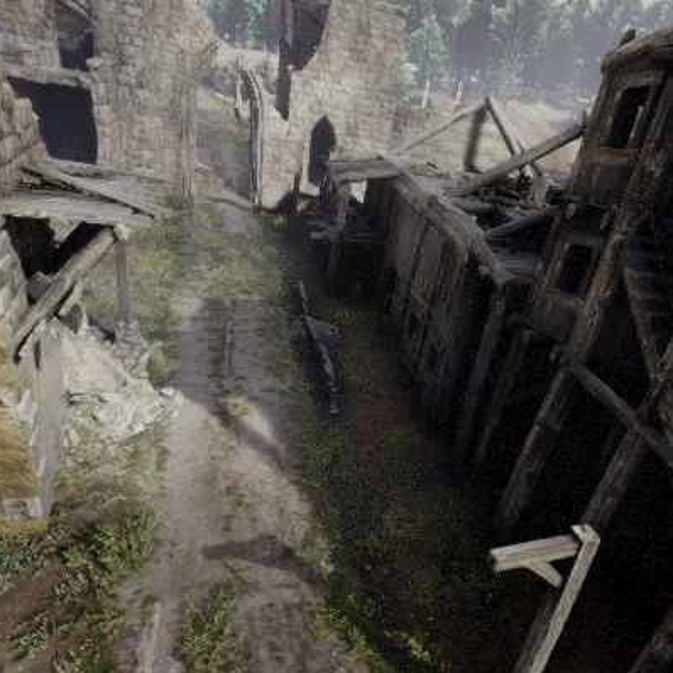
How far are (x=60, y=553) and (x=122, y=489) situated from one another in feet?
6.61

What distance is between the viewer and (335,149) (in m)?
26.7

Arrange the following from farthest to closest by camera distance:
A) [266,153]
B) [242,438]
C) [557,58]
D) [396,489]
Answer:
1. [557,58]
2. [266,153]
3. [242,438]
4. [396,489]

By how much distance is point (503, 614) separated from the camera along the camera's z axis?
1059 centimetres

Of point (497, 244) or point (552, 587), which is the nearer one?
point (552, 587)

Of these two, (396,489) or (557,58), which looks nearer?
(396,489)

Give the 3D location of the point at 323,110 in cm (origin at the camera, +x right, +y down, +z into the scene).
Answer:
(-42, -1246, 3289)

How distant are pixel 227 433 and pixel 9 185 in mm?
7298

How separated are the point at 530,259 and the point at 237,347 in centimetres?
1032

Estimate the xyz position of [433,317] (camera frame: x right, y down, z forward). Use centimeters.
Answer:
(320, -55, 1735)

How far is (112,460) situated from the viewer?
13819 millimetres

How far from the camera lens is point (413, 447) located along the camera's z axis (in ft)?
50.2

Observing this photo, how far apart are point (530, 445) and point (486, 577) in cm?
322

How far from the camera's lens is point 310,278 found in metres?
25.9

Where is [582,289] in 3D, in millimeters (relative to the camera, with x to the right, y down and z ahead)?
(5033, -920, 10636)

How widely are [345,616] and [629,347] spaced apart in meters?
7.94

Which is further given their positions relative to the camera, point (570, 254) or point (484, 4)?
point (484, 4)

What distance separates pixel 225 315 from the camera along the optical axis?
2160 cm

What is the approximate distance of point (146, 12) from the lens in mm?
29770

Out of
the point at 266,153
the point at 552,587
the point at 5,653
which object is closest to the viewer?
the point at 552,587

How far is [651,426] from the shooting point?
8.30m

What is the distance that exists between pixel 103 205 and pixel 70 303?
2.29 metres

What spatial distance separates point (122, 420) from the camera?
592 inches
